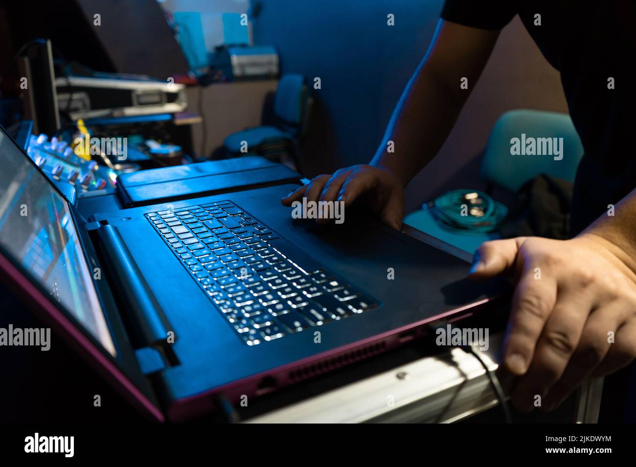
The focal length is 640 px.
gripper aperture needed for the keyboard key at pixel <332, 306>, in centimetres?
1.6 centimetres.

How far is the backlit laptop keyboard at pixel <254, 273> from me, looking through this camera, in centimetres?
68.9 centimetres.

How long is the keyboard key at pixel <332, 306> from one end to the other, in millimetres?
37 millimetres.

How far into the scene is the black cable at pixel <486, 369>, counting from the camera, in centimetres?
62.7 centimetres.

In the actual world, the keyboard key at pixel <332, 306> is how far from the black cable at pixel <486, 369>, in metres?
0.163 metres.

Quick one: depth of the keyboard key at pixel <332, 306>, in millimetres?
635 millimetres.

